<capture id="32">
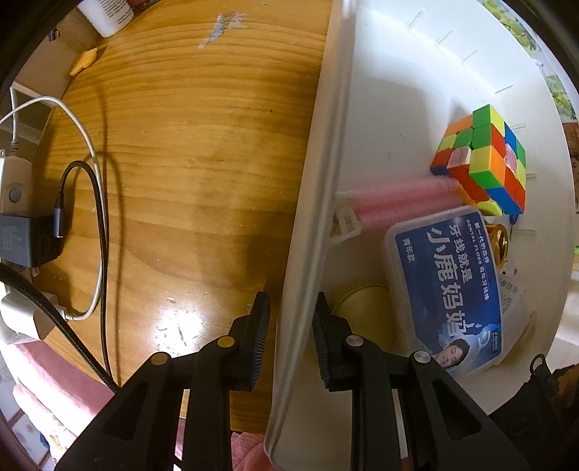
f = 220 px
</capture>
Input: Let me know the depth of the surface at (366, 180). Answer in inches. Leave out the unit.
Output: 14.9
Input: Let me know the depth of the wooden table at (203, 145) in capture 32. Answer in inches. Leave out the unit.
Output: 13.5
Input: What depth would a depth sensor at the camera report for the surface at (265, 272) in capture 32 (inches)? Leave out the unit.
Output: 14.7
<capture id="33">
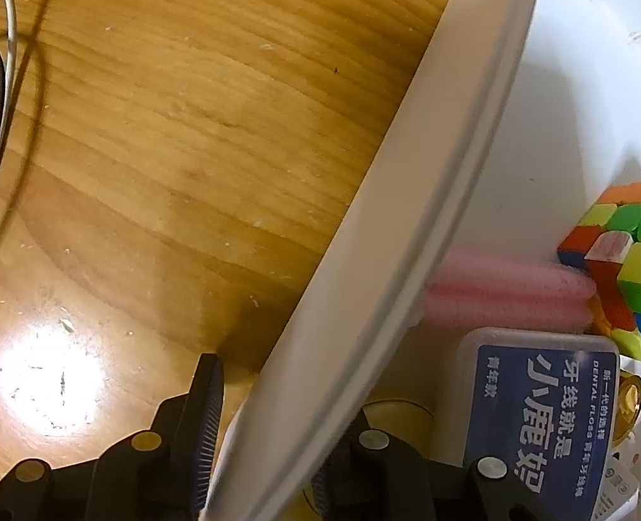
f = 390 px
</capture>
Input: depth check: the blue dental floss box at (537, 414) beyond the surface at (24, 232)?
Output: no
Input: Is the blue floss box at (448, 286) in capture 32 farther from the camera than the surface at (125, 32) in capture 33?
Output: no
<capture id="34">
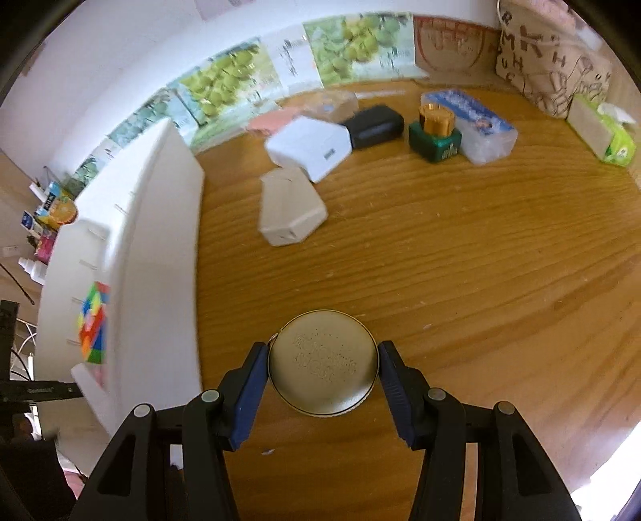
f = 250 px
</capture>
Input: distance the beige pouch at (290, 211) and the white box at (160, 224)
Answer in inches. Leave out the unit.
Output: 3.9
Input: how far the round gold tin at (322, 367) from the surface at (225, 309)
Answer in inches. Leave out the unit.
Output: 4.1
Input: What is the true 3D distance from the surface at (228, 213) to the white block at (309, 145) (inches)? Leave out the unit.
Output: 3.7
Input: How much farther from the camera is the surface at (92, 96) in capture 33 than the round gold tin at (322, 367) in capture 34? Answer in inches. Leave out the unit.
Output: 8.8
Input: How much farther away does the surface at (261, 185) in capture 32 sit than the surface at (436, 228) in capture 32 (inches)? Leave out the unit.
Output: 3.6
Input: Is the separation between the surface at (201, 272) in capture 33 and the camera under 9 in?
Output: no
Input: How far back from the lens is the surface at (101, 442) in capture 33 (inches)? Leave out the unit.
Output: 13.7
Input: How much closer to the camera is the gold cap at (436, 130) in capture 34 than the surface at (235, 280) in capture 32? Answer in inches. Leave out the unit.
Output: 8.4
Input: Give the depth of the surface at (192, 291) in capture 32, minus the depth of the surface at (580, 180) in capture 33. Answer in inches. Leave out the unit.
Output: -3.0
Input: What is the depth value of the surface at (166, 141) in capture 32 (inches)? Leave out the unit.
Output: 13.1
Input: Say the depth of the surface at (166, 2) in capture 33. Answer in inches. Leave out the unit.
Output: 13.2
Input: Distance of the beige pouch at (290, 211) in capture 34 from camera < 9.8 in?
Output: yes
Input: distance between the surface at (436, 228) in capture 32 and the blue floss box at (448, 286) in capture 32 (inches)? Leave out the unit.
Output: 3.4
